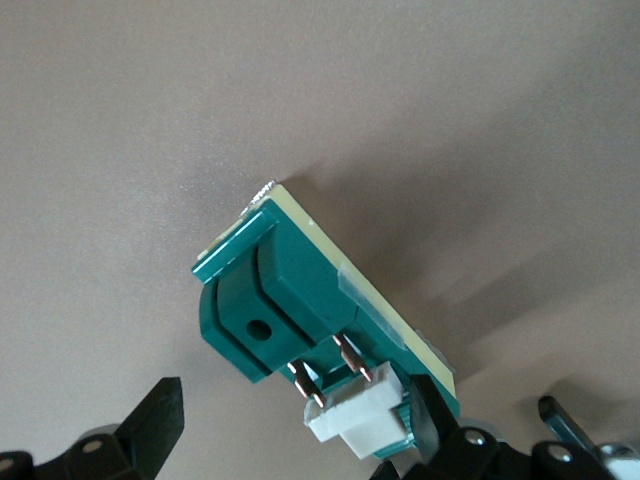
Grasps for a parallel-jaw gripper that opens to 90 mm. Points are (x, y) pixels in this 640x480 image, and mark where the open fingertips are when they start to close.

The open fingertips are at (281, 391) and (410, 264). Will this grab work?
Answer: Yes

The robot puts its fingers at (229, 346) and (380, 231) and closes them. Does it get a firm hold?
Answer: Yes

